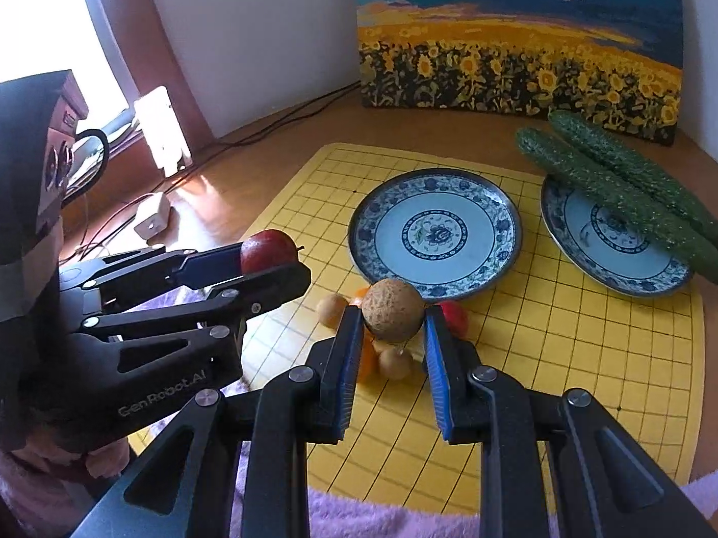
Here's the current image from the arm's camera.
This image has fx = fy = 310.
Q1. What should the robot do to move the red fruit near [267, 249] to where the sunflower painting near [511, 3] is? Give the distances along the camera's left/right, up/down and forward/back. (Unit: centimetres)
A1. 21.8 centimetres right; 31.4 centimetres up; 16.5 centimetres forward.

Q2. In the image, to move the blue-patterned plate near [443, 231] to the sunflower painting, is the direction down or up?
A2. Up.

Q3. Destination is the red fruit near [267, 249]. Moving the blue-patterned plate near [443, 231] there: closer to the camera or farther from the camera?
A3. Closer.

